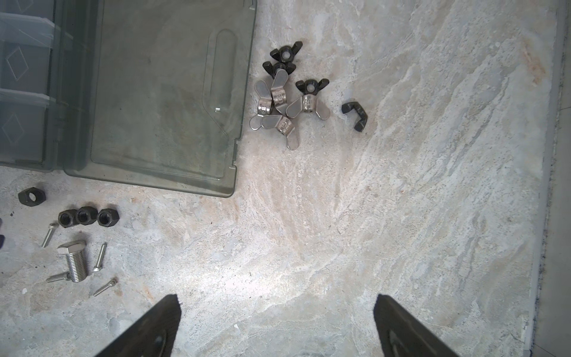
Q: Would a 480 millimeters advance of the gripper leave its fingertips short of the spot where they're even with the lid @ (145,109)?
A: No.
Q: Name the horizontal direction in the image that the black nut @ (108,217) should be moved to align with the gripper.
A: Right.
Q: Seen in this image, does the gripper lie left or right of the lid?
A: Right.
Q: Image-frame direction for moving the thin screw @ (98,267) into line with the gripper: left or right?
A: Right.
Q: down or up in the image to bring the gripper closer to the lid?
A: Up.
